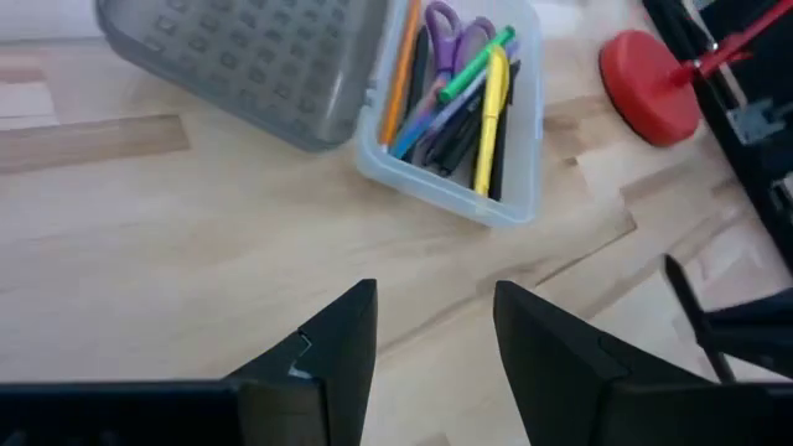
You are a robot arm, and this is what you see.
**Find how much the orange pencil is above or below the end effector axis, per the wrist camera.**
up 0.025 m

**Find how much the yellow pen is above or below the end effector axis, per the wrist camera.**
up 0.051 m

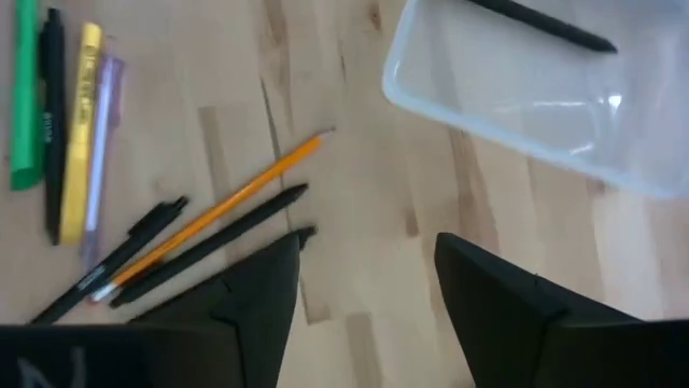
**Find how much the purple pen near (111,64) is above or below the end effector axis, per the wrist camera.**
up 0.056 m

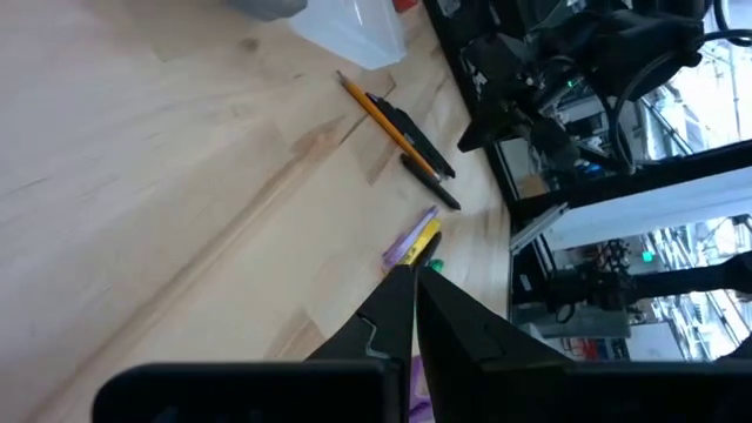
**Find how much the orange pencil is above or below the end effector axis, per the wrist camera.**
up 0.050 m

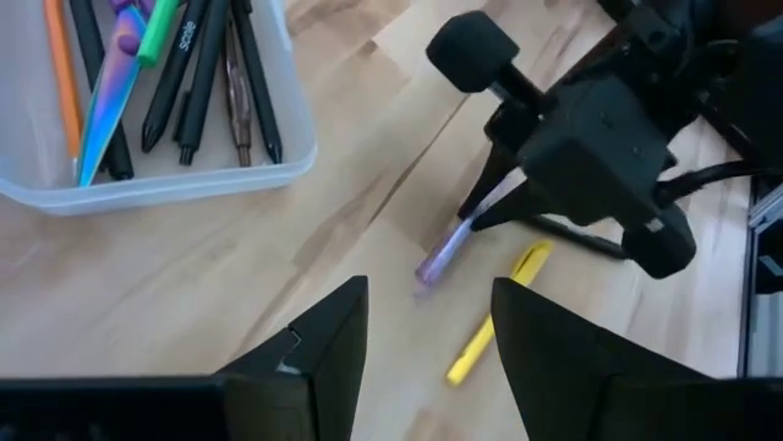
**Find how much the black pen near (159,114) is above or below the end effector axis, per the wrist camera.**
up 0.039 m

